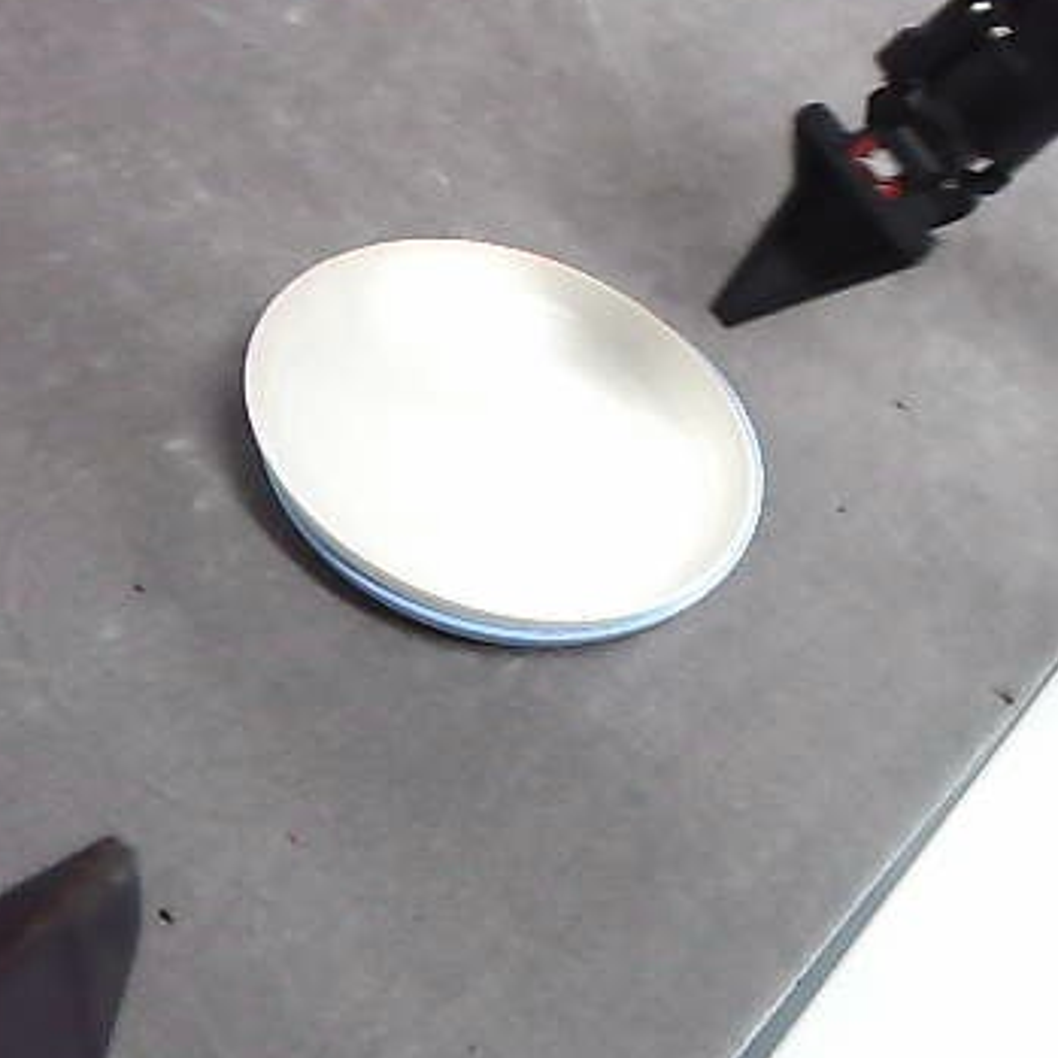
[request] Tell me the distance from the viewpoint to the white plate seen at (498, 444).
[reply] ~21.6 in.
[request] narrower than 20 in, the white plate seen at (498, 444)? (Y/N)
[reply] Y.
